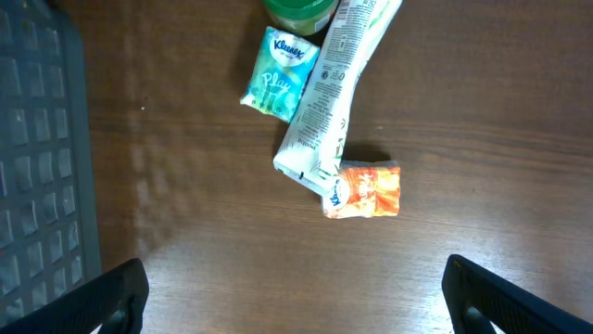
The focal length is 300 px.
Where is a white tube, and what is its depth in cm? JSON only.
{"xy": [308, 158], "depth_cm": 28.1}
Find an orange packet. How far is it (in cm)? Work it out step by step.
Position in the image: (363, 196)
Edges: (360, 162), (360, 216)
Apparent size = 216 - 162 = 54 px
True size ~ 5.4 cm
Distance from the camera = focal length * true size / apparent size = 300 * 5.4 / 54 = 30.0 cm
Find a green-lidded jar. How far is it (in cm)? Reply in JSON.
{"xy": [301, 15], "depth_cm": 22.3}
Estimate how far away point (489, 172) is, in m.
0.304
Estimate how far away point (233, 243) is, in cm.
33.9
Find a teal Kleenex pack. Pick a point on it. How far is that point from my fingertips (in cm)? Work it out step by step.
Where the fingertips would meet: at (294, 274), depth ~ 9.5 cm
Teal Kleenex pack: at (287, 56), depth ~ 26.8 cm
Forward = object depth - fingertip depth = 26.8 - 9.5 = 17.3 cm
Right of the fingertips ~ -0.8 cm
Down from the fingertips ~ -13.3 cm
Distance = sqrt(forward**2 + right**2 + down**2) = sqrt(17.3**2 + (-0.8)**2 + (-13.3)**2) = 21.8 cm
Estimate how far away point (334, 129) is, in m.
0.259
